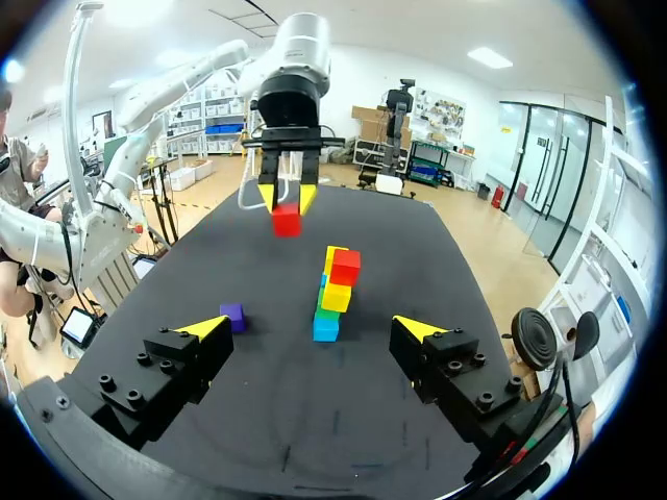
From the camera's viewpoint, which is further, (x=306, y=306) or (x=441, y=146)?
(x=441, y=146)

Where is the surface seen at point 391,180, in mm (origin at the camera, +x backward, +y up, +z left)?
(-2481, 736, -869)

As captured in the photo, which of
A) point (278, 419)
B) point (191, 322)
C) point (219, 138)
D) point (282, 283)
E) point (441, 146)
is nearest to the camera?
point (278, 419)

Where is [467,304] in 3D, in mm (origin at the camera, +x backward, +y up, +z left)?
(-343, -121, -287)

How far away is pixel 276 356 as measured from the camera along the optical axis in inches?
9.97

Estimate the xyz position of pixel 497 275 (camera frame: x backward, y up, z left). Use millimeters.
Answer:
(-1609, -328, -1742)

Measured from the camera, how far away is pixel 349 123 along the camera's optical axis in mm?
3779

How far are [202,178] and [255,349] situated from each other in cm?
336.4

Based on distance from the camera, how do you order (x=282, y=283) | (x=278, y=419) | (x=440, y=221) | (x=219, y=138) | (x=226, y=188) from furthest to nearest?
(x=219, y=138)
(x=226, y=188)
(x=440, y=221)
(x=282, y=283)
(x=278, y=419)

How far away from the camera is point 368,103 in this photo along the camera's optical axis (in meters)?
3.54

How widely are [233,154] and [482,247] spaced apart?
466.6 centimetres

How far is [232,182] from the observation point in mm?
2811

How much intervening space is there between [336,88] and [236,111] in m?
2.04

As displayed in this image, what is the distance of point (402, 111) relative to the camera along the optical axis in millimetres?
2043

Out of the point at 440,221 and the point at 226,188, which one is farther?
the point at 226,188

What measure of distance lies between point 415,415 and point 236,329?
261 millimetres

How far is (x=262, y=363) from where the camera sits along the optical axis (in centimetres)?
24.3

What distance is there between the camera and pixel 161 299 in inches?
11.59

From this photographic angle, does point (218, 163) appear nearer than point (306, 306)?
No

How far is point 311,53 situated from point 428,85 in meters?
4.63

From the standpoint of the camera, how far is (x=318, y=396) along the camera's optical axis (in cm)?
21.3

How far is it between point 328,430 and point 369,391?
0.07 m

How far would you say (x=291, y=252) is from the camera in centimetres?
43.9
